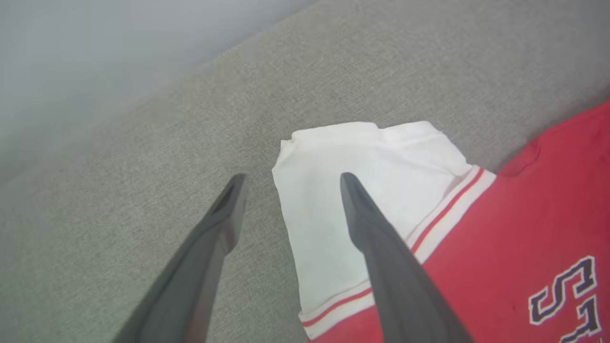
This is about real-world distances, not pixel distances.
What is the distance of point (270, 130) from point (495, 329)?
0.226 m

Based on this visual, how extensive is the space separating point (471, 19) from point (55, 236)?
420 mm

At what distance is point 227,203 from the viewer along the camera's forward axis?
0.086 metres

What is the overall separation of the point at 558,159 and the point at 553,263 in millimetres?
85

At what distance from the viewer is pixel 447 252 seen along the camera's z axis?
16.9 centimetres

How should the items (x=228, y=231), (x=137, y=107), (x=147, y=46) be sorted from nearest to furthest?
(x=228, y=231)
(x=137, y=107)
(x=147, y=46)

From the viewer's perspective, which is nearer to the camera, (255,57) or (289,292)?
(289,292)

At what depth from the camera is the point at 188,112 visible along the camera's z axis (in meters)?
0.201

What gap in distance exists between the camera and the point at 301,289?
16.2cm

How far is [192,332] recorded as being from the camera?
55 mm

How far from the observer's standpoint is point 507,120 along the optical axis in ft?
0.636

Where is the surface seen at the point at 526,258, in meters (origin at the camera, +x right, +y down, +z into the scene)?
(0.171, 0.073, 0.170)

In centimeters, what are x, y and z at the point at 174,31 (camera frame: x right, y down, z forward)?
(-16.4, -16.7, 28.5)

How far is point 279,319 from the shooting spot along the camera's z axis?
6.22 inches

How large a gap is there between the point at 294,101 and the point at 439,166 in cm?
12.8

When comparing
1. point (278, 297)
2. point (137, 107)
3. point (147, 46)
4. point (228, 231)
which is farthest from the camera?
point (147, 46)

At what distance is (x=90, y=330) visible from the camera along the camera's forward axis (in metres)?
0.156

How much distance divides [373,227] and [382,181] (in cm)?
10.7

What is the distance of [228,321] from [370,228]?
0.461 ft

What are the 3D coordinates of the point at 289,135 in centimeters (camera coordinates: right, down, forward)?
(-1.2, -2.4, 19.1)

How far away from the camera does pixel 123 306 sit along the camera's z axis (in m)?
0.160

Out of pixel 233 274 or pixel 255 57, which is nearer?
pixel 233 274
